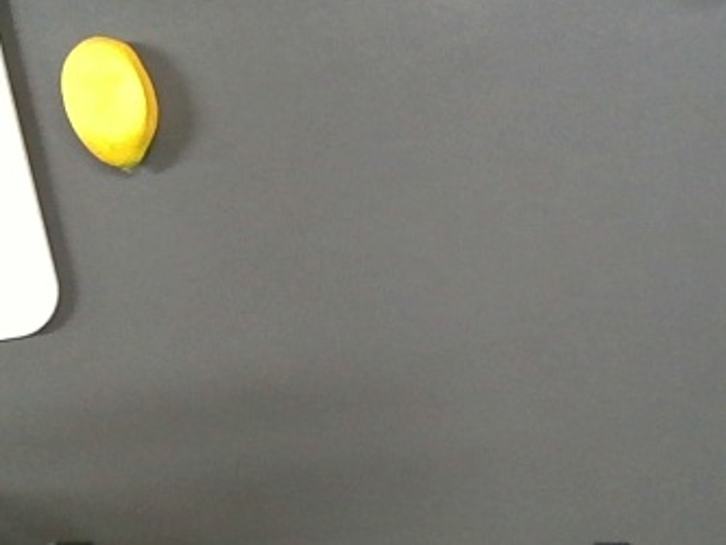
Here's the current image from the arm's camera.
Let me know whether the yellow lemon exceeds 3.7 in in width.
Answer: No
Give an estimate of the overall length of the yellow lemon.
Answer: 3.3 in
